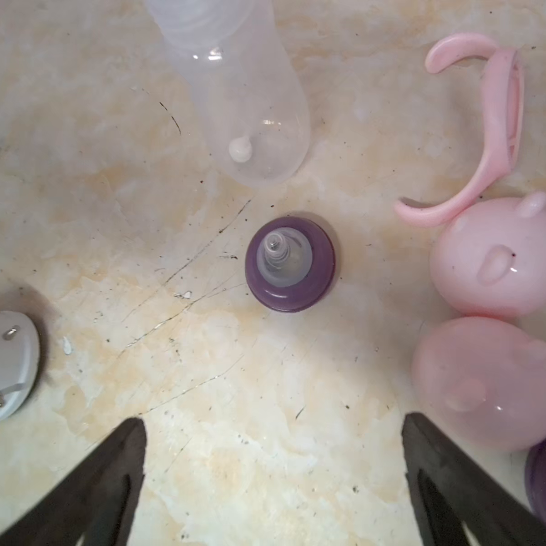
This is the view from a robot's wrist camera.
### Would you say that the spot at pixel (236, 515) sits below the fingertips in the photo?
yes

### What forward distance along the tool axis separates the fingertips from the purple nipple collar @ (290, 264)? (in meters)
0.125 meters

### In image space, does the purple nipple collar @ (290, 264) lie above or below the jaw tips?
above

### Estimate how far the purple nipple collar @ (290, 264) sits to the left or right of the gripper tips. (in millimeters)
right: 12 millimeters

